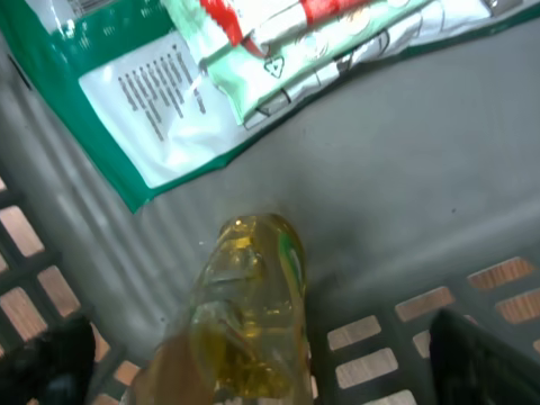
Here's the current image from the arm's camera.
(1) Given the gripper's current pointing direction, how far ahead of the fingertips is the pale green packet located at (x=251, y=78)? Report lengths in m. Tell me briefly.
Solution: About 0.084 metres, forward only.
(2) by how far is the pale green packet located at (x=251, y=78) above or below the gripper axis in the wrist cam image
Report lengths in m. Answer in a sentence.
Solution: Jog 0.053 metres up.
